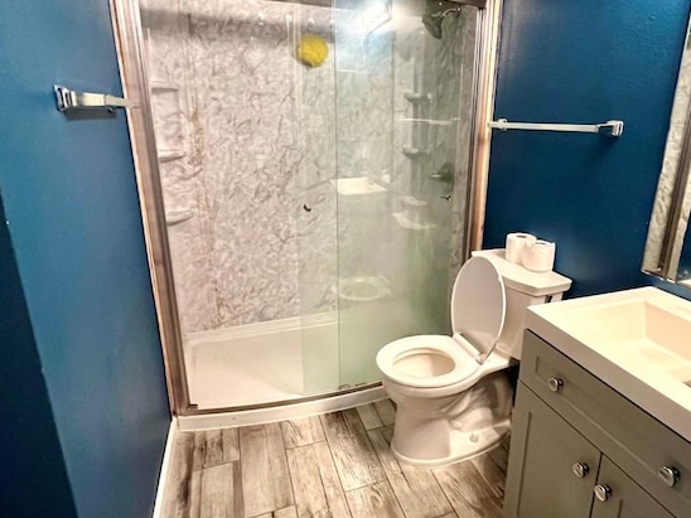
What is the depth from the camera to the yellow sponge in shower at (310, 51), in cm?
239.1
